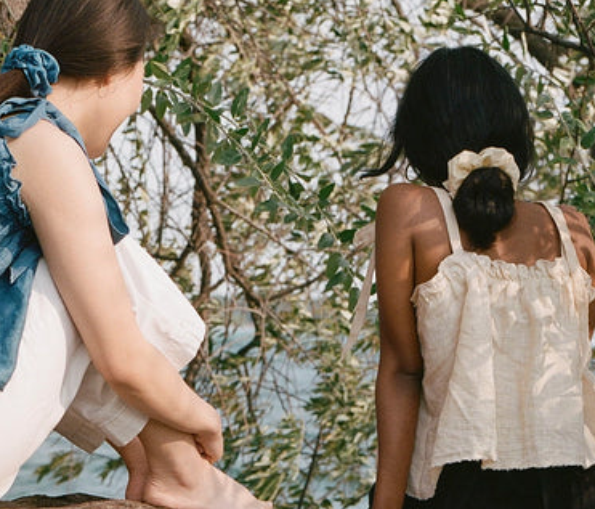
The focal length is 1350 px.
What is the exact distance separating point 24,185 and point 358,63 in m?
1.88

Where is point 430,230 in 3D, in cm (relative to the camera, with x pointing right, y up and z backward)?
(26, 5, -261)

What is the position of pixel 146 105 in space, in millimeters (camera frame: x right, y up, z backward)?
(-345, 340, -3118)

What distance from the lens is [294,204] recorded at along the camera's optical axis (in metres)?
3.08

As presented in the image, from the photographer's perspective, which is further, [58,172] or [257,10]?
[257,10]

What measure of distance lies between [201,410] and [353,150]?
1642mm

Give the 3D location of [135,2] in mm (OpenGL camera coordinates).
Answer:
(-300, 465, -2530)

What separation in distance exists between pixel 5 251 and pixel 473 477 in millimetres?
993

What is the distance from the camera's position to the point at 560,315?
2.62m

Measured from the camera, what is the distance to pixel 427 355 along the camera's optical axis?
2.62m

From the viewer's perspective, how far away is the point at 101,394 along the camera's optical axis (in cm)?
245

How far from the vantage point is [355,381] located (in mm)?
4127

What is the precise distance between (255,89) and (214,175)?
0.44m

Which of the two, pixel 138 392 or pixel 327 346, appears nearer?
pixel 138 392

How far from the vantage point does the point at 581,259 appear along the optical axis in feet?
9.02

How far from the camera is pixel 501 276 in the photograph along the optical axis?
8.54 feet

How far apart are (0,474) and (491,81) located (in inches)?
47.5

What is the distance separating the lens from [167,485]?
2562 mm

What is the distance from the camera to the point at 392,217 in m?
2.62

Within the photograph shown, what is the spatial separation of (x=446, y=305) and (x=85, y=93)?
0.78m
